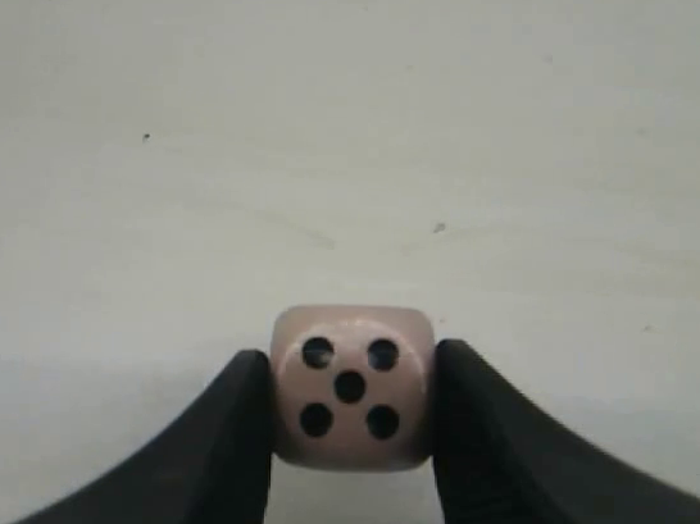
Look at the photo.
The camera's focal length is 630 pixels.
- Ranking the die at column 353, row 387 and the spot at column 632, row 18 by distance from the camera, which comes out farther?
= spot at column 632, row 18
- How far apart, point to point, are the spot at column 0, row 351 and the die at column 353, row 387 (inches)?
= 4.7
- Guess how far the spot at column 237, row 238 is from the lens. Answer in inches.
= 7.4
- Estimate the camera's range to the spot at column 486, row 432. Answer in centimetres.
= 8.2
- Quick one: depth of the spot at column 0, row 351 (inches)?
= 6.9
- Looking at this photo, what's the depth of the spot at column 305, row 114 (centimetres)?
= 20.0
